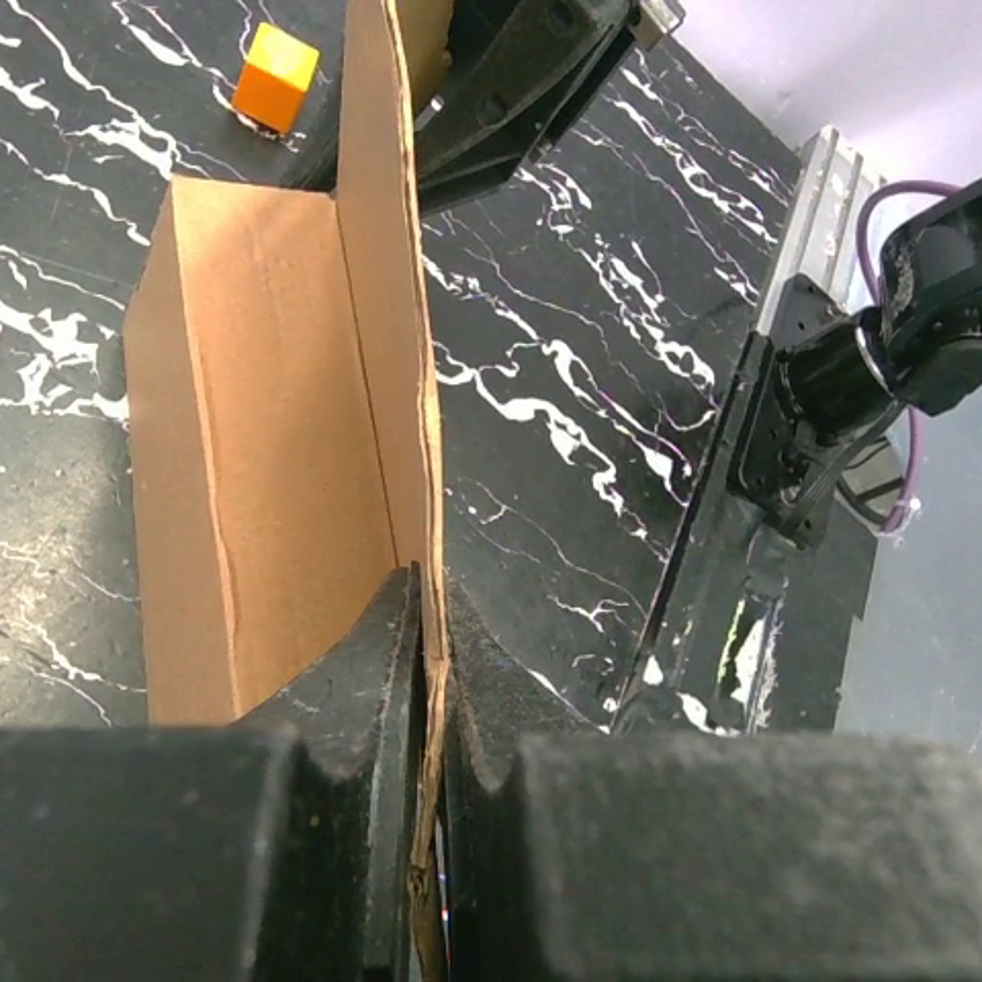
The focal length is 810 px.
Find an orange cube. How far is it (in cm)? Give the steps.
Location: (279, 78)
Edge pixels: (242, 68), (305, 93)
Size in pixels = sqrt((305 - 242)^2 + (93 - 68)^2) = 68 px
True size: about 2.9 cm
Depth = focal length * true size / size in pixels = 810 * 2.9 / 68 = 34.5 cm
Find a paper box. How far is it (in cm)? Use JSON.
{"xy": [291, 430], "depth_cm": 20.8}
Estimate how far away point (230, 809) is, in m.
0.031
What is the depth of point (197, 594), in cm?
21.2
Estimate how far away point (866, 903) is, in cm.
2.9
